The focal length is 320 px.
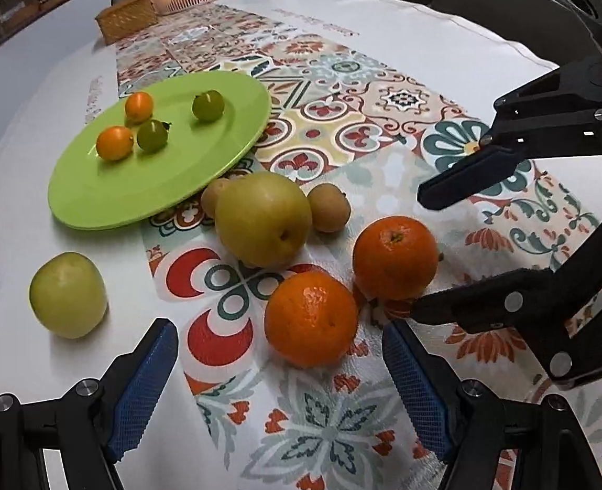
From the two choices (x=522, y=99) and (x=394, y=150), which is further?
(x=394, y=150)

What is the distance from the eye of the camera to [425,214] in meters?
0.187

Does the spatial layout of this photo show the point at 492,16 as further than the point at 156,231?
Yes

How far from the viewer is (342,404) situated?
131 millimetres

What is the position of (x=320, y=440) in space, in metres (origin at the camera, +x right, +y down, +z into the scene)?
(0.010, 0.086, 0.123)

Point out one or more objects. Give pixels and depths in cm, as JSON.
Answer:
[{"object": "green plate", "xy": [179, 176], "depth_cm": 21.9}, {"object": "wicker box", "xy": [127, 17], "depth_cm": 59.7}, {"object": "large pear", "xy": [263, 218], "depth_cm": 14.7}, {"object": "green apple", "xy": [69, 294], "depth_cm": 13.6}]

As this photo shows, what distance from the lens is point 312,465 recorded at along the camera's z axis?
11.6 cm

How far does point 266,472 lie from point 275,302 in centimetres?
7.8

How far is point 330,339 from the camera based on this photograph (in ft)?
0.399

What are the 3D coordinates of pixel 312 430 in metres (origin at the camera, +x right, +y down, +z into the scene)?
(0.006, 0.082, 0.126)

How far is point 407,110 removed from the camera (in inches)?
9.97

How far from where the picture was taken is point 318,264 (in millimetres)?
175

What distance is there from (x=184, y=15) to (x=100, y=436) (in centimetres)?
90.5

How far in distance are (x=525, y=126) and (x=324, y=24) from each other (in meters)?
0.435

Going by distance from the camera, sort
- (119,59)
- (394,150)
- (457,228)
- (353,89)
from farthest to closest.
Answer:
(119,59) > (353,89) > (394,150) > (457,228)

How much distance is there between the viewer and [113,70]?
1.479 feet

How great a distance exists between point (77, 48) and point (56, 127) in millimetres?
1551

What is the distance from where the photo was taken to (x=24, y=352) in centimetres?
15.4
